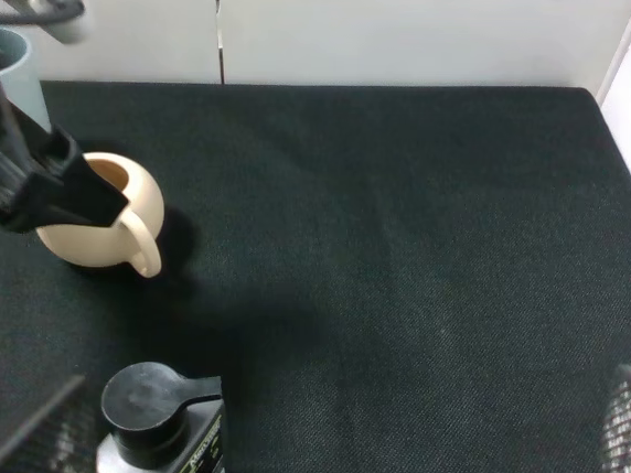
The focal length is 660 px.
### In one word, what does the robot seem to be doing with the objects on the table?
Grasping

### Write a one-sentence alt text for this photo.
A robot gripper hovers near a cream mug on a dark cloth-covered surface, with a black-capped container in the foreground.

### closer one? the point at 474,172 / the point at 387,395
Going with the point at 387,395.

### How far would I have to move to get from the point at 523,42 to the spot seen at 95,245 in a straight line? Roughly is fine.
approx 46 centimetres

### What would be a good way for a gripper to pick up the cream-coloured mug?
Gently, by the handle or rim

### What's the distance to the spot seen at 95,245 from the camera position? Roughly is fine.
The spot seen at 95,245 sits about 46 centimetres away.

